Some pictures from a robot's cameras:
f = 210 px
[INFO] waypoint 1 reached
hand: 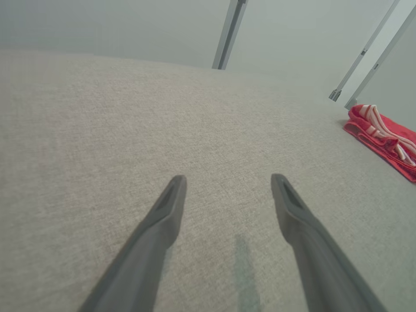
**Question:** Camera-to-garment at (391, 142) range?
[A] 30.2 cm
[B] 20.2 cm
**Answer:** [A]

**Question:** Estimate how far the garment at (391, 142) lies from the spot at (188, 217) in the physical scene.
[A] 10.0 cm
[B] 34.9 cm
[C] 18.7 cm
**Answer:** [B]

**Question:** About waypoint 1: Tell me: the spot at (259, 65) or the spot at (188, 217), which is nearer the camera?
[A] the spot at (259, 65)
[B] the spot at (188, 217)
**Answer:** [B]

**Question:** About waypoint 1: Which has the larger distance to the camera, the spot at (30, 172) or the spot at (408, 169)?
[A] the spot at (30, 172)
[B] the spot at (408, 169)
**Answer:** [B]

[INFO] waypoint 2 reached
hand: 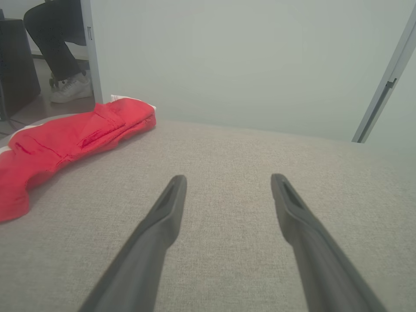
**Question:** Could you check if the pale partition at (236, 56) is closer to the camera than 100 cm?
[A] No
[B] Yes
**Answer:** [B]

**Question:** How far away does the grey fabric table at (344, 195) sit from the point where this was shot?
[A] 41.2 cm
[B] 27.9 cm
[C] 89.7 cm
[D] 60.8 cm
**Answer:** [B]

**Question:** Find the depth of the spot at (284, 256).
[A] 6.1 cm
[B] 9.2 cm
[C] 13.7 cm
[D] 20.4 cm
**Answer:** [D]

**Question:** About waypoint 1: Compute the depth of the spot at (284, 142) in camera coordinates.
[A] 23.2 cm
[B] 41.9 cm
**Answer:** [A]

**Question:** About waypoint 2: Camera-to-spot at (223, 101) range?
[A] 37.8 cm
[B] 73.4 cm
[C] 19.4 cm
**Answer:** [B]

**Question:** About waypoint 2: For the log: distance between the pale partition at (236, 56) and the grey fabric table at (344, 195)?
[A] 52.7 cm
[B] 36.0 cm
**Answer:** [A]

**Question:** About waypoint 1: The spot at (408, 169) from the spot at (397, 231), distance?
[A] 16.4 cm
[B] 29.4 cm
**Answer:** [A]

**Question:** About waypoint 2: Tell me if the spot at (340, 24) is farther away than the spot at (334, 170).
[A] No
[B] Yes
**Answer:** [B]

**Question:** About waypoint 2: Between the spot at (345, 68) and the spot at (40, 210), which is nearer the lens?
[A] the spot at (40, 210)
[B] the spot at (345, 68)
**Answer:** [A]

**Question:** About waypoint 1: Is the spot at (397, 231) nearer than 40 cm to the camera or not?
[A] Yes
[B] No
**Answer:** [A]

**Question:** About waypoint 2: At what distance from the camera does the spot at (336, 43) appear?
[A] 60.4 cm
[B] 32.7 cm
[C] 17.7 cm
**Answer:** [A]

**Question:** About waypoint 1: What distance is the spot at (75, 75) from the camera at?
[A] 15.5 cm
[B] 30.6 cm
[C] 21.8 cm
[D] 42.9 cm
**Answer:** [C]

